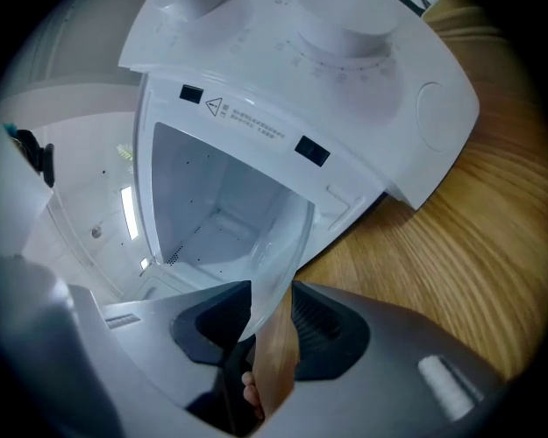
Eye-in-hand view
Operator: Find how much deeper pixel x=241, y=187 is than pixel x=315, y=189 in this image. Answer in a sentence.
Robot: The distance from the camera to pixel x=241, y=187 exceeds that to pixel x=315, y=189 by 0.288 metres.
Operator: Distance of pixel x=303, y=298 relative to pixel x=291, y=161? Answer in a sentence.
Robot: The Euclidean distance from pixel x=291, y=161 to pixel x=303, y=298 measures 0.100 metres.
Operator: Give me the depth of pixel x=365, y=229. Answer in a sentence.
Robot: In camera coordinates, pixel x=365, y=229 has a depth of 0.108 metres.
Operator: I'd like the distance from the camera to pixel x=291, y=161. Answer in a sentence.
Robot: From the lens, pixel x=291, y=161 is about 0.089 metres away.
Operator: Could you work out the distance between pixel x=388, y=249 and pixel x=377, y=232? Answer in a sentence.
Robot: The direct distance between pixel x=388, y=249 and pixel x=377, y=232 works out to 0.020 metres.
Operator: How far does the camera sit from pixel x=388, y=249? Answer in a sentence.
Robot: Pixel x=388, y=249 sits 0.078 metres from the camera.
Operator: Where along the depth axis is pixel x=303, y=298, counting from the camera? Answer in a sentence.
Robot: The camera sees pixel x=303, y=298 at a depth of 0.089 metres.
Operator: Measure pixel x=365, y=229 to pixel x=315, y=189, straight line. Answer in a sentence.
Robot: The estimated distance from pixel x=315, y=189 to pixel x=365, y=229 is 0.063 metres.
